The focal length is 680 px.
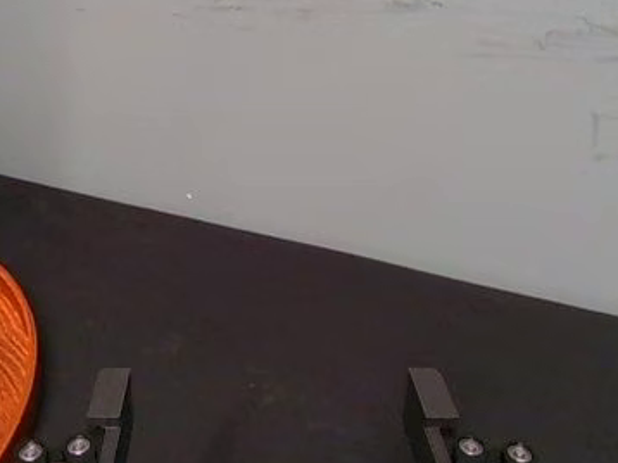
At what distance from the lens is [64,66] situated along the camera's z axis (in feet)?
1.55

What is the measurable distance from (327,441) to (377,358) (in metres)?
0.07

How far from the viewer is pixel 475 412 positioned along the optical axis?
1.120ft

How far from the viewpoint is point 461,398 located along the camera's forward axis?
348 mm

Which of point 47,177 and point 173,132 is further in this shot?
point 47,177

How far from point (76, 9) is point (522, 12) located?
0.29 metres

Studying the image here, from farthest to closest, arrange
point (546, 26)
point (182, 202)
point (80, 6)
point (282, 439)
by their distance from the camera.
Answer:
point (182, 202) > point (80, 6) > point (546, 26) > point (282, 439)

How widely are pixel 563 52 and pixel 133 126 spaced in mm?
282

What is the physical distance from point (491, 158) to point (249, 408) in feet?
0.64

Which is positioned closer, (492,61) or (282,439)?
(282,439)

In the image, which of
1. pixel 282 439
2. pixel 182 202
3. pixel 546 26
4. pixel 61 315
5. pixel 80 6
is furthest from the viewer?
pixel 182 202

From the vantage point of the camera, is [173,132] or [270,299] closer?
[270,299]

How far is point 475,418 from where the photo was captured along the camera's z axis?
337 mm

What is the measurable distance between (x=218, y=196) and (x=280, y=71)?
4.14 inches

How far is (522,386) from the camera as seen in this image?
35.9 cm

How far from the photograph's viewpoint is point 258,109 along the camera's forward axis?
1.420ft

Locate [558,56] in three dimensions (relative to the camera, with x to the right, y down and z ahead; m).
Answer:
(0.129, -0.091, 0.359)

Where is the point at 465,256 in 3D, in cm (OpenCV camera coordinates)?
(9.5, 1.5, 42.9)

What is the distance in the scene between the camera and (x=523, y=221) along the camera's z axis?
40.6 cm

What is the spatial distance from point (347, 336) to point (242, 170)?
139mm

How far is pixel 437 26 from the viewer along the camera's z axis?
37.2 cm

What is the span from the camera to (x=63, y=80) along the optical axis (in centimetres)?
47.8

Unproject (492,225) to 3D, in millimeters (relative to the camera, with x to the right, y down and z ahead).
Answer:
(108, -4, 413)
